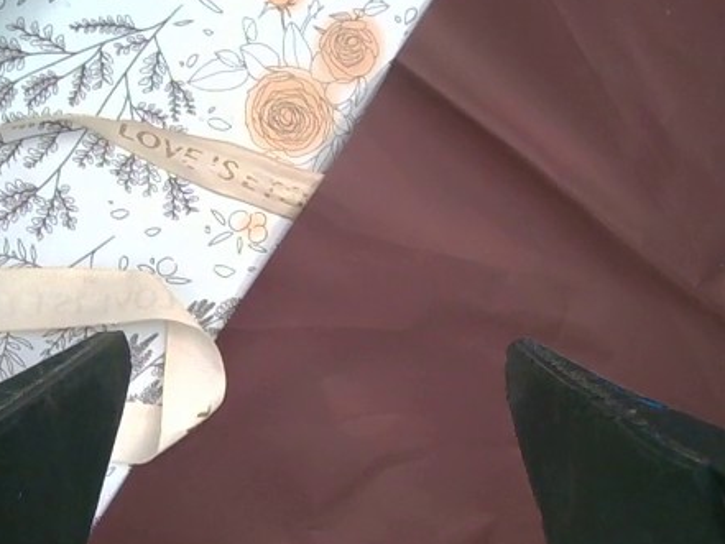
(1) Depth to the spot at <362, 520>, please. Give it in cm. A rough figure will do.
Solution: Roughly 30 centimetres.
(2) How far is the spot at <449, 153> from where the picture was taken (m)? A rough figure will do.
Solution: Roughly 0.30 metres.
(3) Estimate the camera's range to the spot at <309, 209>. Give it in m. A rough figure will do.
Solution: Roughly 0.29 metres.
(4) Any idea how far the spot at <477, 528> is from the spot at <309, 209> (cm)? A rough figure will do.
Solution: Roughly 17 centimetres.
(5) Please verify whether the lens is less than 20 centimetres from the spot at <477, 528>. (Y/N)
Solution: N.
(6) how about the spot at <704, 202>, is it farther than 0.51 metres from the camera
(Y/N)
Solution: N.
